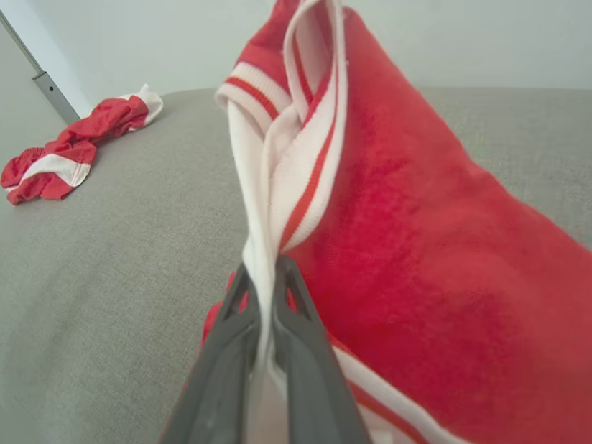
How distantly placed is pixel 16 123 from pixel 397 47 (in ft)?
3.343

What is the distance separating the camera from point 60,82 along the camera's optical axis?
1.061m

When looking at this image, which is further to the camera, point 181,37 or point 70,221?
point 181,37

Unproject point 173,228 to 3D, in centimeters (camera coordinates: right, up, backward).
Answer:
(-11.4, -0.6, -32.4)

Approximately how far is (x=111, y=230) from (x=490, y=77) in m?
0.540

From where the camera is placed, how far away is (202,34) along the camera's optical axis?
28.39 inches

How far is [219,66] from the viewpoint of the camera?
29.67 inches

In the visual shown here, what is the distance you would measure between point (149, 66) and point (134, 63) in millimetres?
52

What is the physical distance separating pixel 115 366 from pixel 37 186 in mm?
348

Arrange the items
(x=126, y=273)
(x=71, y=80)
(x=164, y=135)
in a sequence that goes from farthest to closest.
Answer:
1. (x=71, y=80)
2. (x=164, y=135)
3. (x=126, y=273)

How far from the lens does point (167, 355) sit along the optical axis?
0.240m

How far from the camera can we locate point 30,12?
0.938 m

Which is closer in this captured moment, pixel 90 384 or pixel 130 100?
pixel 90 384

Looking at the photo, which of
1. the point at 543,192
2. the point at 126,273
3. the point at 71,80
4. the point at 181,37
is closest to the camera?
the point at 543,192

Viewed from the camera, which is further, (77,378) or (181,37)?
(181,37)

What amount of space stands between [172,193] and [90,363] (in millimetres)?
179

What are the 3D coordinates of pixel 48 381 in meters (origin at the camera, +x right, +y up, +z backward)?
(-0.200, -0.128, -0.261)

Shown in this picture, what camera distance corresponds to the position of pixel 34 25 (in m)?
0.965

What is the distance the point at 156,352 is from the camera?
0.803 ft

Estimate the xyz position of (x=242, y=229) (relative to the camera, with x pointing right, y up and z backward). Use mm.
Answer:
(-44, -6, -291)

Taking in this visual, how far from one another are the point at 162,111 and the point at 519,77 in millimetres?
520

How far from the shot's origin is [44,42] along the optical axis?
39.15 inches

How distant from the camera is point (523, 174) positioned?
252mm
